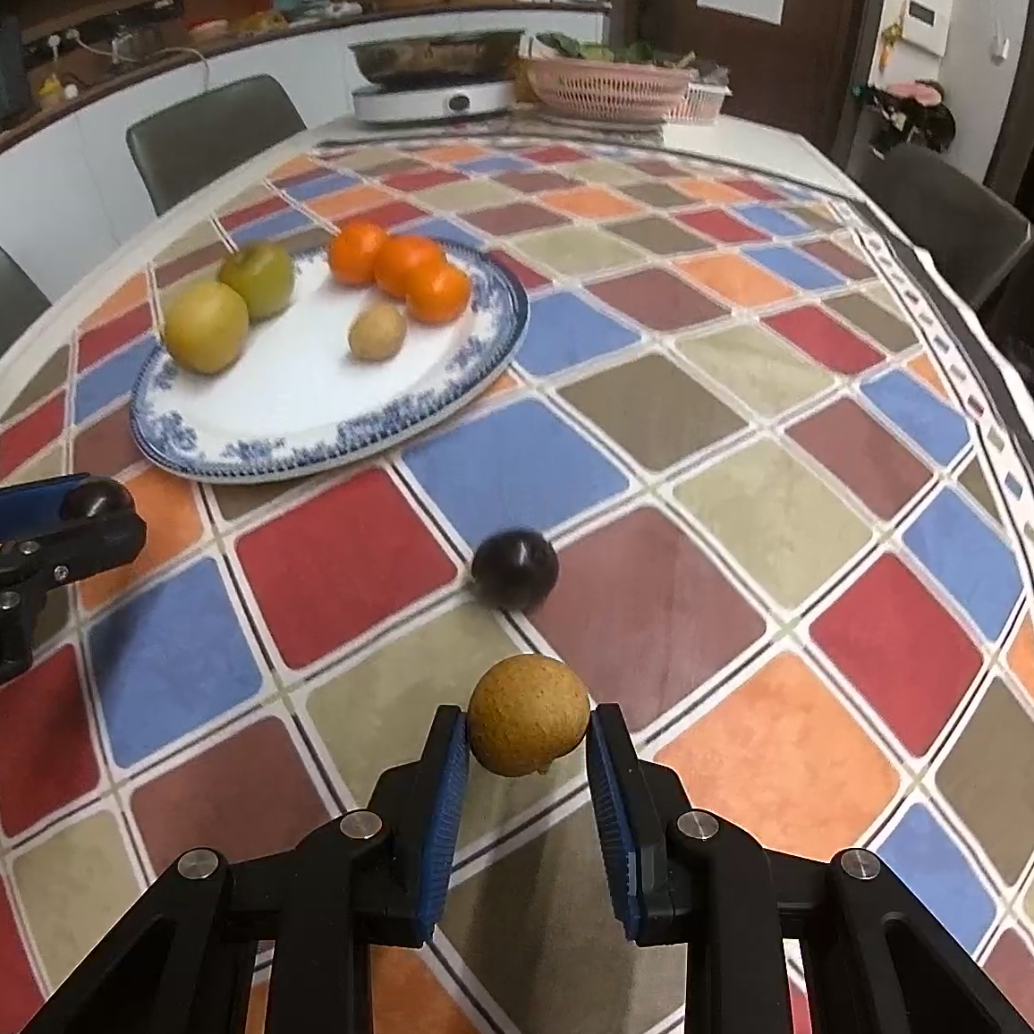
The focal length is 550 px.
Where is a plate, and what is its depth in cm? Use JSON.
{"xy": [297, 407], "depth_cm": 23.1}
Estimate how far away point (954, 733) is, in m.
0.15
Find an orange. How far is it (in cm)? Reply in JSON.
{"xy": [402, 253], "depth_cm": 25.9}
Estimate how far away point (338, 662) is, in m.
0.17
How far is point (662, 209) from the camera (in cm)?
38.0
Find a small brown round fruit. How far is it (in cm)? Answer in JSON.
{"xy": [530, 701], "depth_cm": 10.9}
